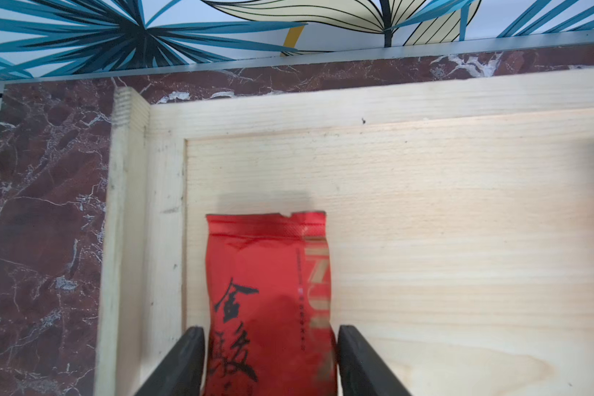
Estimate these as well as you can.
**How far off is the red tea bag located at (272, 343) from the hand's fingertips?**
1.7 cm.

